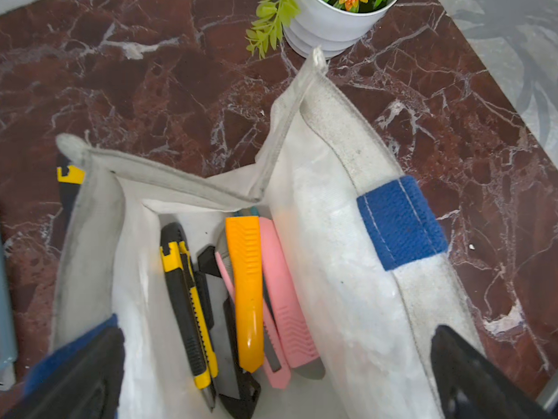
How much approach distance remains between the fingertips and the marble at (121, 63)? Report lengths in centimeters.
Looks like 31.3 centimeters.

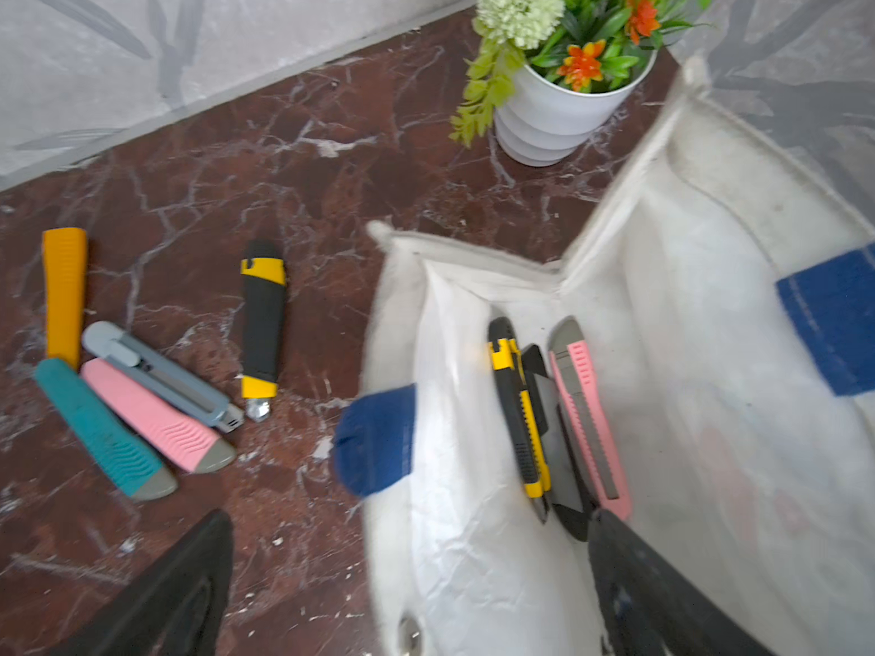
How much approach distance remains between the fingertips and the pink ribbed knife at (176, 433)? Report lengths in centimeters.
Looks like 18.5 centimeters.

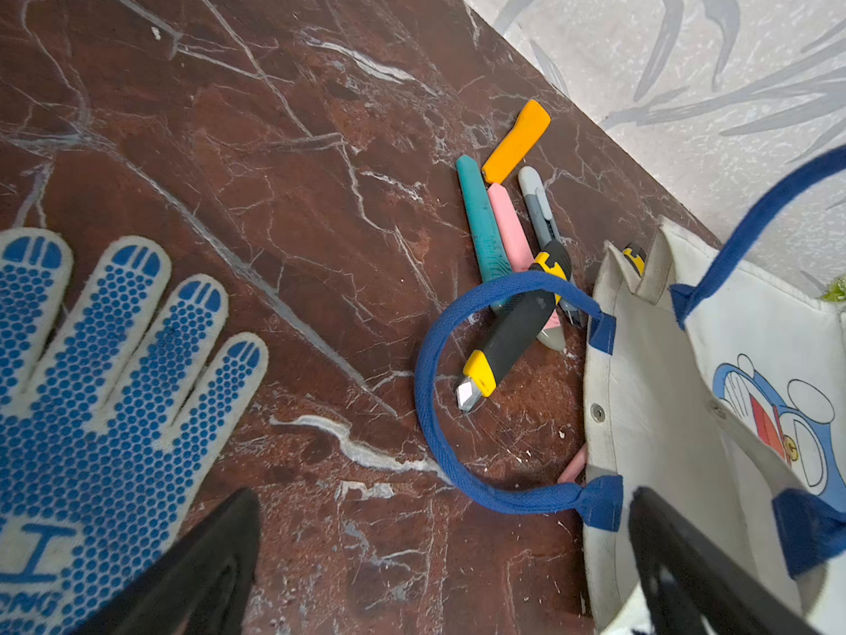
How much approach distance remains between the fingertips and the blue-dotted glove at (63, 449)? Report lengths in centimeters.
Looks like 5.5 centimeters.

